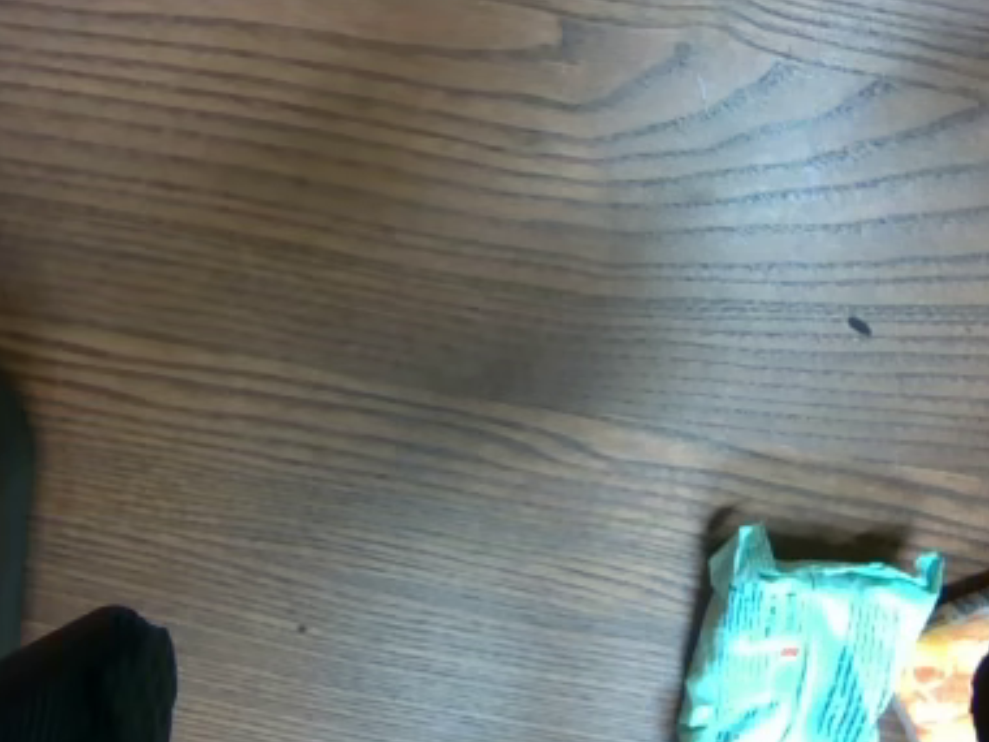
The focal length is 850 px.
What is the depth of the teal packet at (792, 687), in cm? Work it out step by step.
Real span ≈ 6.4 cm
Opposite edges: (690, 671), (885, 703)
Span in pixels = √((885 - 690)² + (703 - 671)²) = 198 px
Depth = focal length · real span / span in pixels = 850 · 6.4 / 198 = 27.5 cm
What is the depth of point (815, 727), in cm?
28.0
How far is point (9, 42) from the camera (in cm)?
25.6
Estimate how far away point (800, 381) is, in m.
0.278
